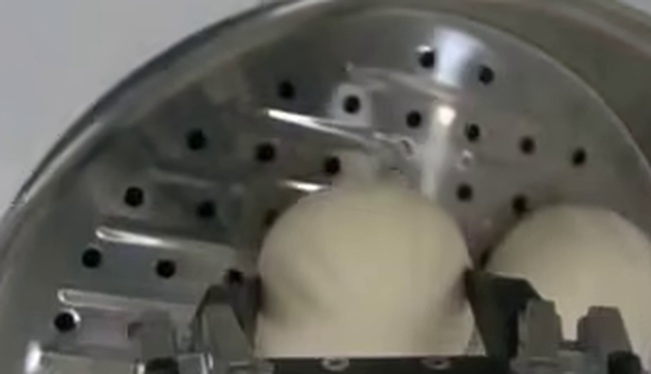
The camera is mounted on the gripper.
Depth ordering question: pixel [571, 126] in front of pixel [235, 139] relative to the camera? Answer yes or no.
No.
Pixel [481, 266] — depth (cm)? A rough figure will do. Tell me briefly.
Approximately 28 centimeters.
Pixel [118, 62] closer than pixel [126, 315]? Answer yes or no.
No.
Looking at this photo, what's the depth of pixel [228, 256] (cm)? A rough figure will do. Tell me briefly.
Maybe 25 centimeters.
Range to pixel [420, 54] (cm)? A rough figure will do. Tell me briefly.
Roughly 26 centimeters.
What is the Euclidean distance between pixel [126, 315] and pixel [571, 126] (cm)? A rough figure will do. Tell me briefly.
Just about 18 centimeters.
